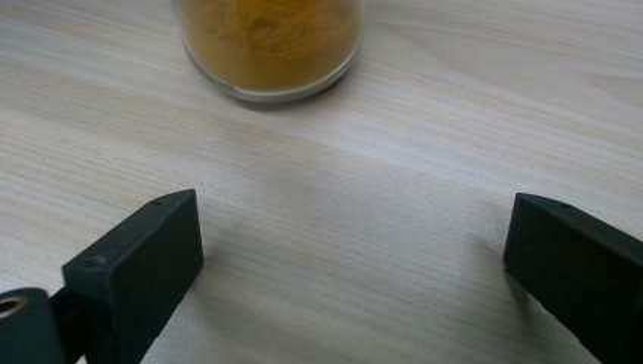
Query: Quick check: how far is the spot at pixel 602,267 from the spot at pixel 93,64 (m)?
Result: approx. 0.208 m
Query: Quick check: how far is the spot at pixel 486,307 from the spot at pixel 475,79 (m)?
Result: approx. 0.106 m
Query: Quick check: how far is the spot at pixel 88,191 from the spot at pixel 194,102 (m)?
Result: approx. 0.057 m
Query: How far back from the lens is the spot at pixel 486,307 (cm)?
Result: approx. 10.8 cm
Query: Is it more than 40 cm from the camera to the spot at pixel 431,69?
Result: no
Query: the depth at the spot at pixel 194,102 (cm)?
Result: approx. 15.0 cm
